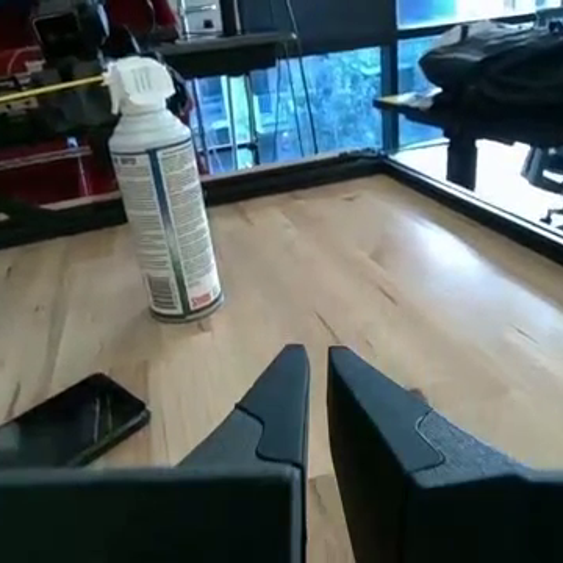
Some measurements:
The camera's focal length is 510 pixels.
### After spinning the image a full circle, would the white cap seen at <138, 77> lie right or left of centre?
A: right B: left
B

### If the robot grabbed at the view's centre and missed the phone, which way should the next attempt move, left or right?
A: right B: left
B

